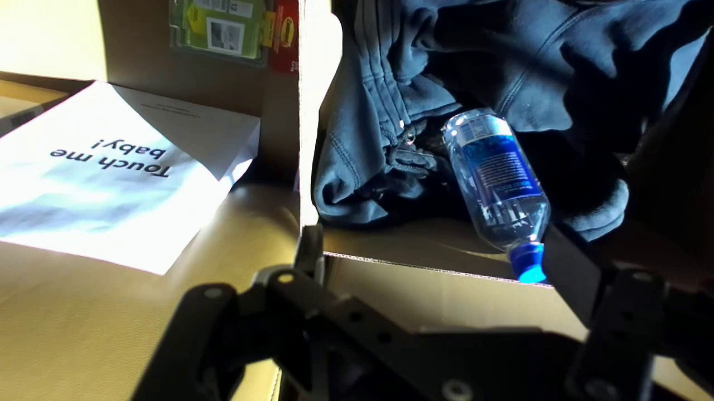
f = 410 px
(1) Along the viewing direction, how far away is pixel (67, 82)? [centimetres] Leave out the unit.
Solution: 57.4
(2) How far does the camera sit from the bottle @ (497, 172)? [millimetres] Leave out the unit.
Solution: 368
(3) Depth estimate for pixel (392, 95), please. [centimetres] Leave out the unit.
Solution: 42.0
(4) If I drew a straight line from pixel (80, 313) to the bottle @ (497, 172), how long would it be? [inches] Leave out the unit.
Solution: 14.4
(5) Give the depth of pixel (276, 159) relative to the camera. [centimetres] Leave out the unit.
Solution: 60.8
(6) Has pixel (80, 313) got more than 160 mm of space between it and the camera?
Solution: Yes.
